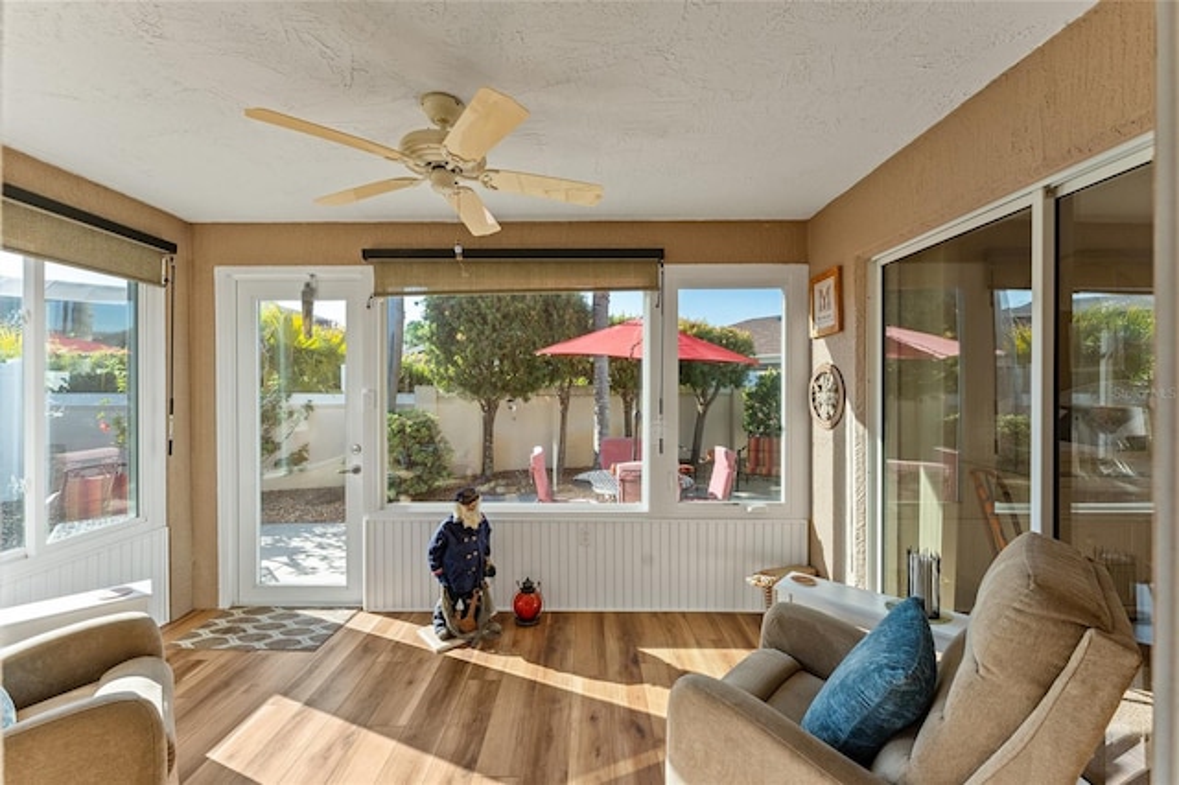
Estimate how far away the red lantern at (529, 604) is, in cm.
347.5
